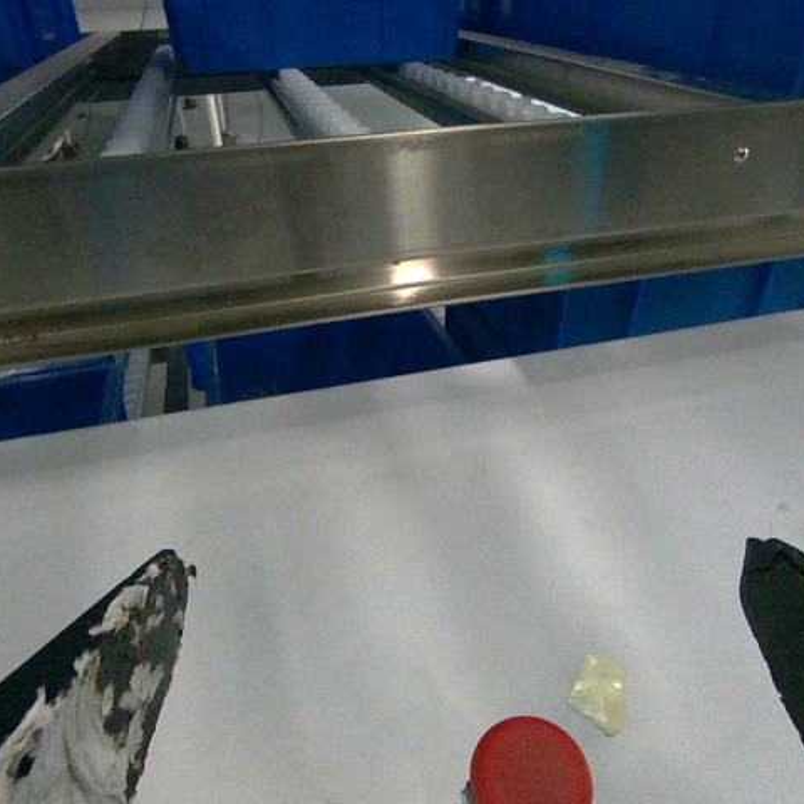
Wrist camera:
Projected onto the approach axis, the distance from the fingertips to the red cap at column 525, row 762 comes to 51mm.
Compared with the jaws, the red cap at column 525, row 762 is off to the right.
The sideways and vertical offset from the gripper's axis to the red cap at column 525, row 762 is 27mm to the right and 130mm down.
